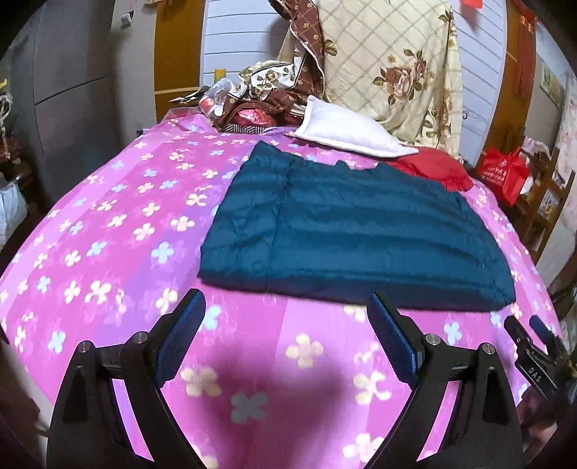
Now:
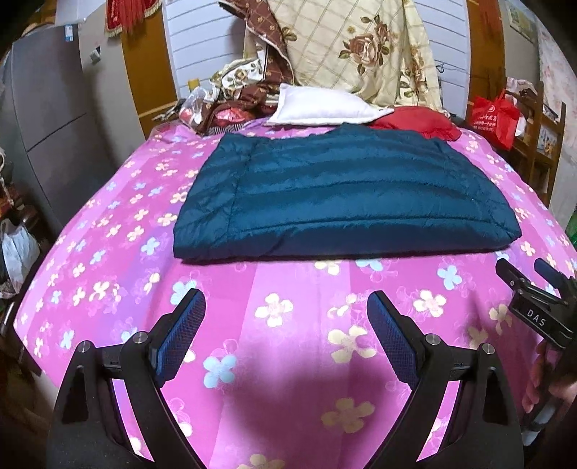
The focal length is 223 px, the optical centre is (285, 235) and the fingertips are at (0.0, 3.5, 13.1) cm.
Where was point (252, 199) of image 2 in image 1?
[296, 235]
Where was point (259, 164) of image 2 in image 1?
[301, 193]
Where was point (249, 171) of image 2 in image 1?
[291, 198]
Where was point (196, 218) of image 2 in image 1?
[231, 241]
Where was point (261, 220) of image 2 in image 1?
[306, 261]
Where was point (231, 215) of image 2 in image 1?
[273, 248]
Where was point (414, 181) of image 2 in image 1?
[446, 245]
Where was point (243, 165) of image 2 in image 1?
[283, 189]
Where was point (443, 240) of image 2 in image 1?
[455, 300]
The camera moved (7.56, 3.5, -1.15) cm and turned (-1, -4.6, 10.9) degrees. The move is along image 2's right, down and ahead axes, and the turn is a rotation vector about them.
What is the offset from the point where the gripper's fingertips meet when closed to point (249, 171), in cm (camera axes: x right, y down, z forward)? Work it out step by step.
Same point in image 1: (291, 198)
Lens distortion: small
With the camera's turn undone = (291, 198) rotated by (1, 4.6, -10.9) degrees = (301, 192)
Disparity in x = 301 - 249 = 52 px
Pixels from centre = 301 - 285 = 16 px
Depth = (focal length × move right - pixels from centre × move ahead) / disparity = (223 × 7.56 - 16 × (-1.15)) / 52 = (1685.88 - (-18.4)) / 52 = 1704.28 / 52 = 32.8 cm
Right of the camera ≈ -5.6 cm
Down from the camera ≈ -10.0 cm
Offset = (right, down, depth) - fingertips = (-5.6, -10.0, 32.8) - (0.0, 3.5, 13.1) = (-5.6, -13.5, 19.7) cm
Between the fingers? no
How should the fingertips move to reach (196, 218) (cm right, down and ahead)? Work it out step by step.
Same point in image 1: (231, 241)
Lens distortion: too large to triangulate
Depth ≈ 27.6 cm
Right of the camera ≈ -11.7 cm
Down from the camera ≈ -2.3 cm
Offset = (right, down, depth) - fingertips = (-11.7, -2.3, 27.6) - (0.0, 3.5, 13.1) = (-11.7, -5.8, 14.5) cm
Between the fingers? no
